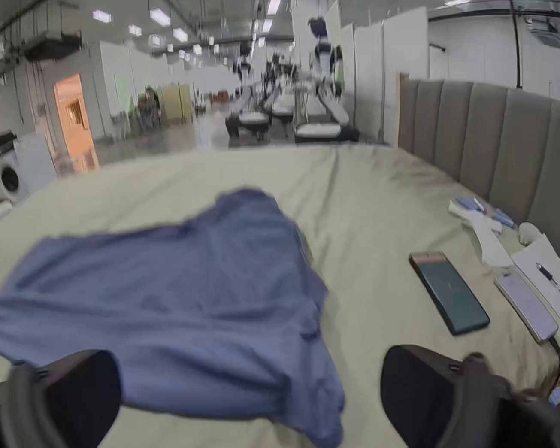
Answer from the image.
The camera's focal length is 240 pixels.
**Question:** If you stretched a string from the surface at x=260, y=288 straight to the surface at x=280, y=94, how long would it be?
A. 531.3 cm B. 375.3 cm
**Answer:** A

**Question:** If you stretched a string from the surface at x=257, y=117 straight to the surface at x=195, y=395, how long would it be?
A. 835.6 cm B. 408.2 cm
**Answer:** B

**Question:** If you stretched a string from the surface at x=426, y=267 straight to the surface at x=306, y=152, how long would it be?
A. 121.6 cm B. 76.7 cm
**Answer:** B

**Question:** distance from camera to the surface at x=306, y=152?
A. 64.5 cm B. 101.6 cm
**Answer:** B

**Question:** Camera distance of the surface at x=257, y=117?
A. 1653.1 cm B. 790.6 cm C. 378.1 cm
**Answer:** C

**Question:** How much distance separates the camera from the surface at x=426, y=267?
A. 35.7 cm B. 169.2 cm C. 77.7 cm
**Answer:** A

